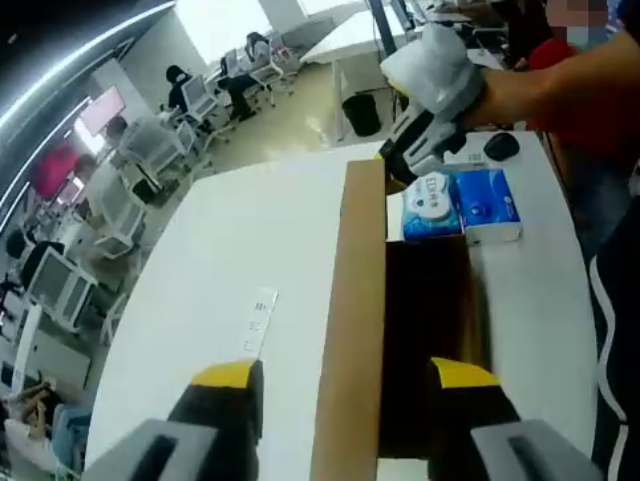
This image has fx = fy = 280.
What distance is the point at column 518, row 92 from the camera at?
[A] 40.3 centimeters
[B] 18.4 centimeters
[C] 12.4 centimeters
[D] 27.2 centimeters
[B]
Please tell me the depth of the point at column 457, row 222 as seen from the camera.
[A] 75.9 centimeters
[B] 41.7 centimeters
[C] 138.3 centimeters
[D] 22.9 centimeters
[B]
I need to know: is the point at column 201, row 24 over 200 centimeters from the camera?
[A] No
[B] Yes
[B]
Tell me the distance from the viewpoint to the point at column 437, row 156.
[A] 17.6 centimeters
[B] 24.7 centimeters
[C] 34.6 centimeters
[B]
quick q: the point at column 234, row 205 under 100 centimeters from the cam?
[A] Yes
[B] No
[A]
